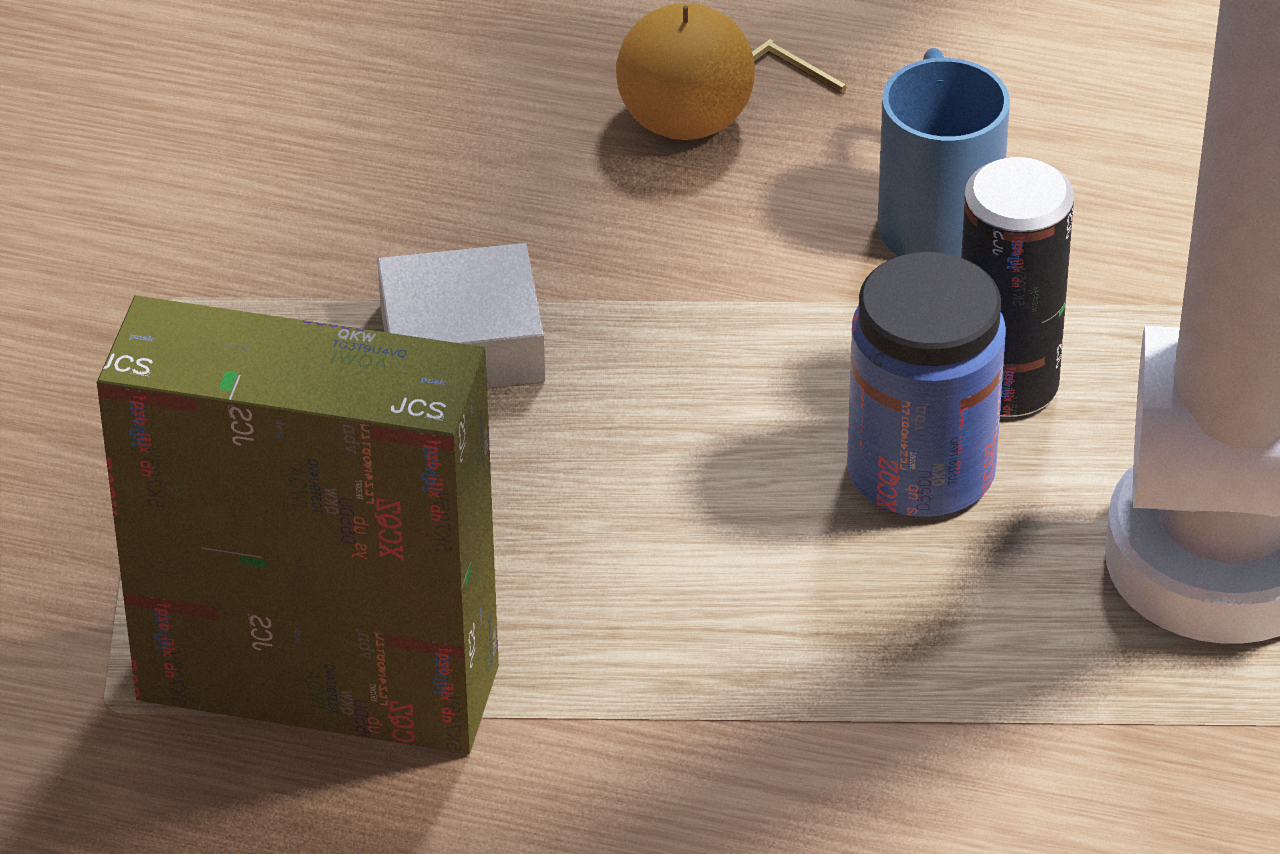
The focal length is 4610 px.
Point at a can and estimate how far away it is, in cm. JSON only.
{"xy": [1023, 269], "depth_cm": 224.3}
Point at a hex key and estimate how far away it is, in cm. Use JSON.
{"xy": [798, 64], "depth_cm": 251.1}
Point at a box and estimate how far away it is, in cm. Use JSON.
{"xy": [303, 521], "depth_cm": 207.2}
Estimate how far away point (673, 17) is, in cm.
244.0
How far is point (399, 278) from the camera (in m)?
2.35
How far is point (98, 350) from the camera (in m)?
2.36
